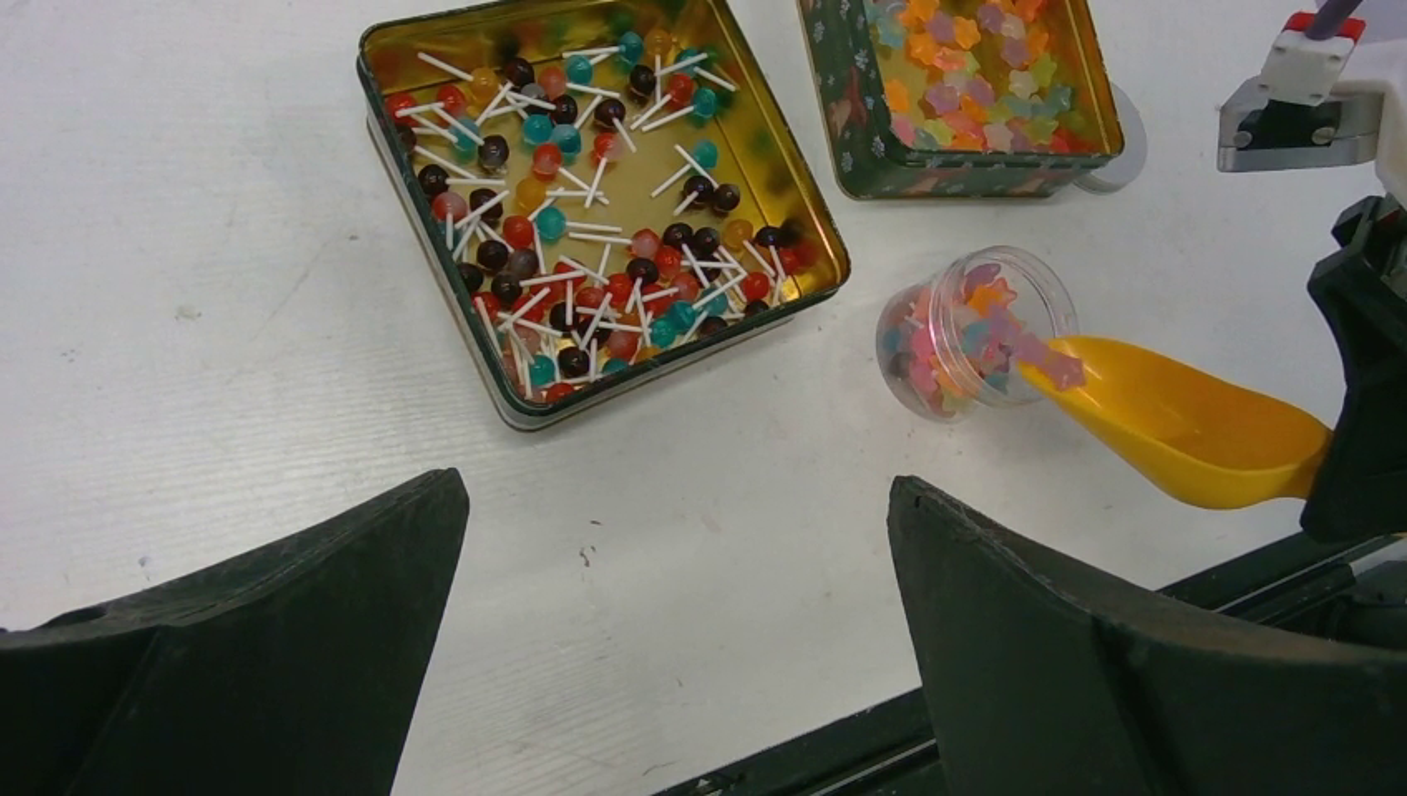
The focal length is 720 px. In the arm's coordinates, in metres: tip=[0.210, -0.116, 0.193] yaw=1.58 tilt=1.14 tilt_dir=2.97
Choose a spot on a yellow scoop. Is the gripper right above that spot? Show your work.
Yellow scoop: at (1223, 446)
Spot straight below the gripper: (541, 531)
Error right in the picture: about 0.260 m
Error up in the picture: about 0.036 m
Picture right, in the arm's axes = (cos(yaw), sin(yaw)) = (cos(1.58), sin(1.58)) = (-0.009, 1.000)
Picture up, in the arm's axes = (-sin(yaw), cos(yaw)) = (-1.000, -0.009)
Move = error right * picture right + error up * picture up = 0.260 * (-0.009, 1.000) + 0.036 * (-1.000, -0.009) = (-0.038, 0.260) m
Target = tip + move = (0.210, -0.116) + (-0.038, 0.260) = (0.172, 0.144) m
Distance to move = sqrt((-0.038)^2 + 0.260^2) = 0.263 m
Lined up (within 0.02 m)? 0.263 >= 0.02, so no
